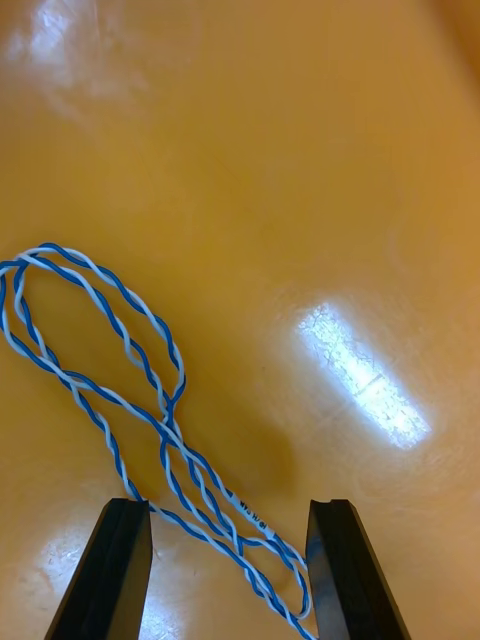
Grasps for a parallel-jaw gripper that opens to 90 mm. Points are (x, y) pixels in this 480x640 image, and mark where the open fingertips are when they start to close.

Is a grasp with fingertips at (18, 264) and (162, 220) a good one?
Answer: No

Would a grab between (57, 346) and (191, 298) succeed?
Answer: Yes

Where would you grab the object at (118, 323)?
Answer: [[84, 371], [176, 316]]

